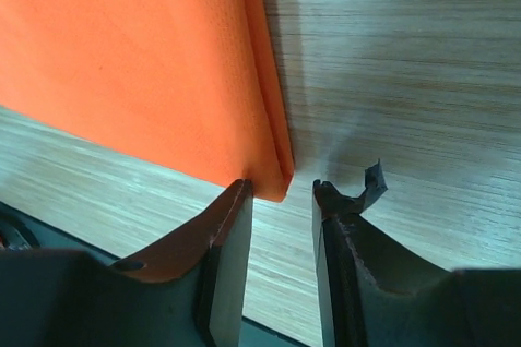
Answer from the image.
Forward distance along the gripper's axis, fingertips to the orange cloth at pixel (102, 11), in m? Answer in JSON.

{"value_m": 0.047}

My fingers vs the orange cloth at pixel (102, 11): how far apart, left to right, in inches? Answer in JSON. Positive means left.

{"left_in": 2.5}

